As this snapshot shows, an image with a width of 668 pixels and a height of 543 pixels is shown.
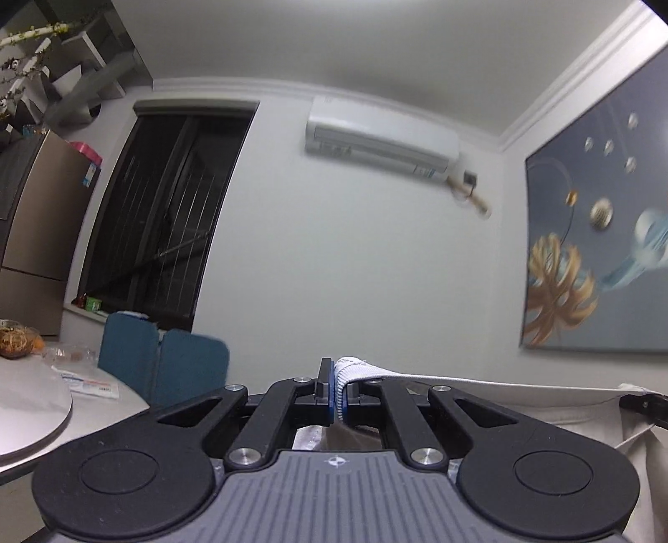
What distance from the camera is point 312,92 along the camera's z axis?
5.449 ft

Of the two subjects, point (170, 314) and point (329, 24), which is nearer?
point (329, 24)

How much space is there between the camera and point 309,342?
152.8cm

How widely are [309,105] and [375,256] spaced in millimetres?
1041

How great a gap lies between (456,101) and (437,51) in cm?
40.8

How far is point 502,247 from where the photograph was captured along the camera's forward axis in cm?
163.7

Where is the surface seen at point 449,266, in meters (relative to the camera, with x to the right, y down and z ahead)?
(0.614, -0.135, 1.627)

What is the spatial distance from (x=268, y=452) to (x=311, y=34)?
1.803 meters

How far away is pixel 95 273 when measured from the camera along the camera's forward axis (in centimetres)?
154.4

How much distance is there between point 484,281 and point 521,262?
26.6 centimetres

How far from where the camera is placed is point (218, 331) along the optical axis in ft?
4.954

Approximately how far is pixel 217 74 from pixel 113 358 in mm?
1821

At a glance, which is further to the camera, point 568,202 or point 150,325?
point 150,325

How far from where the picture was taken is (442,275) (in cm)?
161.7

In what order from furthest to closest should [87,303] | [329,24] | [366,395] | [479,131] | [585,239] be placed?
[479,131]
[87,303]
[329,24]
[585,239]
[366,395]

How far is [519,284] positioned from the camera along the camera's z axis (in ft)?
4.611

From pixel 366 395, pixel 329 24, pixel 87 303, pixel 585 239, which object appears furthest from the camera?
pixel 87 303

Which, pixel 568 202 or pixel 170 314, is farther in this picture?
pixel 170 314

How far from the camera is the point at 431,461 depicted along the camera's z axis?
2.21 inches

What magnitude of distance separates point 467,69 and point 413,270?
1.176 meters

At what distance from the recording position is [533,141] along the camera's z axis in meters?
1.378

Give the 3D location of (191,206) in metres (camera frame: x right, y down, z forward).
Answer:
(-0.838, -0.488, 1.609)

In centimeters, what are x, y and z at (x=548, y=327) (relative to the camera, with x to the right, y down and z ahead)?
(90.2, 15.6, 110.2)
